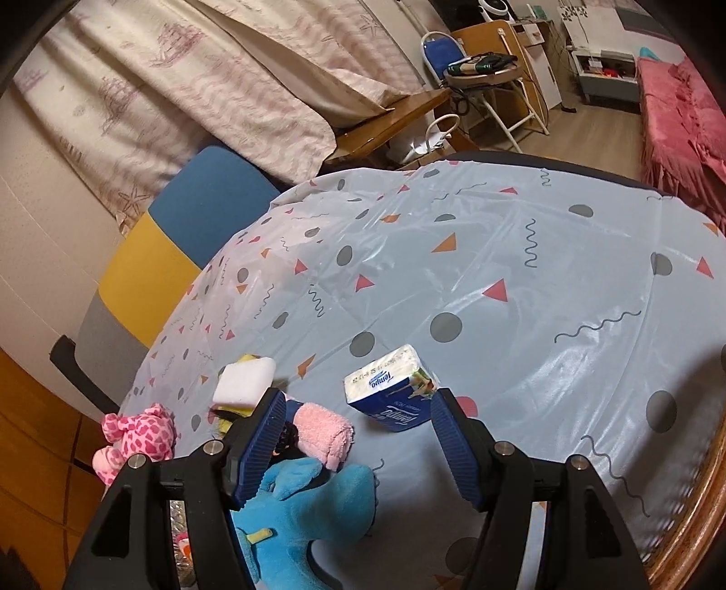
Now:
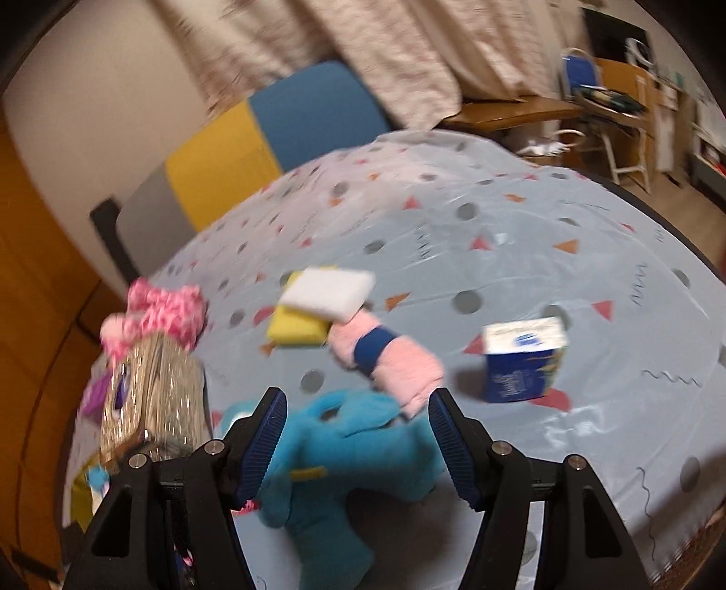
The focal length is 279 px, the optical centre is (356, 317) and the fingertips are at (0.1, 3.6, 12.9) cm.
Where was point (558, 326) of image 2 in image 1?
[411, 350]
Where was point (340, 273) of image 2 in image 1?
[248, 363]
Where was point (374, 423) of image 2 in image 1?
[298, 486]
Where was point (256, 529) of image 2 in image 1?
out of view
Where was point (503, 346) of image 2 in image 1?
[362, 391]
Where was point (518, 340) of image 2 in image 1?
[373, 381]
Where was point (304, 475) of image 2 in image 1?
[259, 537]
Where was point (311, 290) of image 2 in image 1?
[229, 386]
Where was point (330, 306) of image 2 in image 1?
[245, 397]
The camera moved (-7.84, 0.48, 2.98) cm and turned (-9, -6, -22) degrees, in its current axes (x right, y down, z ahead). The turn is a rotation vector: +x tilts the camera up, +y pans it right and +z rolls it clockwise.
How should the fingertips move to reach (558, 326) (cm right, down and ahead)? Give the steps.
In image 1: (411, 350)
Lens distortion: too large to triangulate
Depth by eye: about 13.7 cm
Right of the camera: about 12.3 cm
Down from the camera: about 0.5 cm
From the fingertips = (right, down, depth) - fingertips = (12.3, 0.5, 13.7) - (0.1, 3.6, 12.9) = (12.2, -3.1, 0.8) cm
Between the fingers? no
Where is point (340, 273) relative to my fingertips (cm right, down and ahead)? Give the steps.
In image 1: (248, 363)
Lens distortion: too large to triangulate
Depth by eye: about 29.2 cm
Right of the camera = (x - centre x) * depth / focal length = (340 - 356) * 29.2 / 279 = -1.7 cm
Down from the camera = (y - centre y) * depth / focal length = (273 - 317) * 29.2 / 279 = -4.6 cm
From the fingertips = (right, down, depth) - fingertips = (-1.7, -4.6, 29.2) - (0.1, 3.6, 12.9) = (-1.8, -8.2, 16.3) cm
Between the fingers? no
